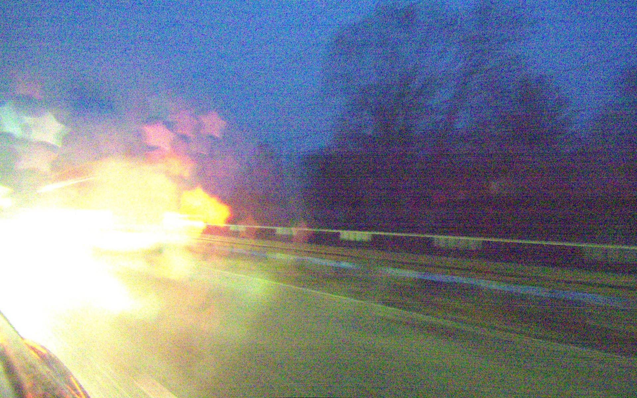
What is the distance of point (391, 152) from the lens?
1334 inches

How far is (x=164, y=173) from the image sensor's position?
5753 millimetres

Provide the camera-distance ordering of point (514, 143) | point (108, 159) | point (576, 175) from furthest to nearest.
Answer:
point (514, 143) > point (576, 175) > point (108, 159)

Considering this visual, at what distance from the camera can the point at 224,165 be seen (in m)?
6.57

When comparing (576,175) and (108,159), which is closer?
(108,159)

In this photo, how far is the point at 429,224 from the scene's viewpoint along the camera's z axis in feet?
91.2

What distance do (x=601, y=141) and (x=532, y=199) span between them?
16.8 ft

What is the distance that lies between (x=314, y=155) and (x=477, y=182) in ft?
111

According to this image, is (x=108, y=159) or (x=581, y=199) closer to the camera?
(x=108, y=159)

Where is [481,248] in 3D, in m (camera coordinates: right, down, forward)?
(11.88, 3.47, 23.46)

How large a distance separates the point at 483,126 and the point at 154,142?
2678 cm

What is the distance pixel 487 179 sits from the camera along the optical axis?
1144 inches

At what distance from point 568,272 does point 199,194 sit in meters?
20.7

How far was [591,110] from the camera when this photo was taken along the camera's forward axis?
68.8ft

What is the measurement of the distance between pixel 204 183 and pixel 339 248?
23847 mm

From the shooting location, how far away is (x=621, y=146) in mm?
20042

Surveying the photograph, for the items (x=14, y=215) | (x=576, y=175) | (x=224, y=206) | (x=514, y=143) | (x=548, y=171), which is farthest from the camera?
(x=14, y=215)

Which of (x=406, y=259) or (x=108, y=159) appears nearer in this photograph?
(x=108, y=159)

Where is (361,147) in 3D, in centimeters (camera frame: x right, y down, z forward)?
(503, -511, 3446)

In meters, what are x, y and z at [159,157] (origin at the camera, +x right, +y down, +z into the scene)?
(-2.66, -0.69, 5.73)

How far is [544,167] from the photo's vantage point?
27.5 m

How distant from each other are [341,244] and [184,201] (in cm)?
2410

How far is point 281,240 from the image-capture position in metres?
7.95
